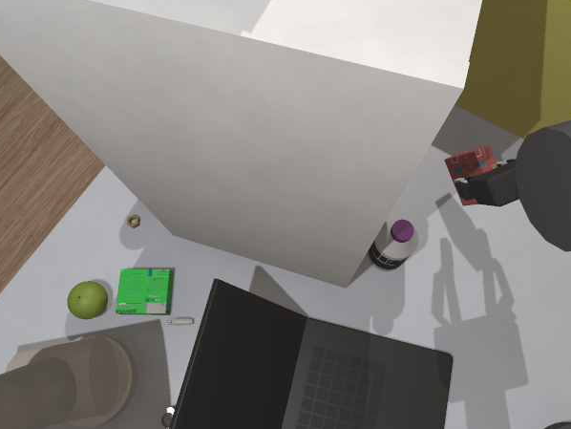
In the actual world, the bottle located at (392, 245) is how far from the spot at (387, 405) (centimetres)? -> 23.9
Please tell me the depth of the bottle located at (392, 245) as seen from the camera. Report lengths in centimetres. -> 64.7
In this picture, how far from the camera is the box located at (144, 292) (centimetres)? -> 71.8
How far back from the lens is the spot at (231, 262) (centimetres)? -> 75.9
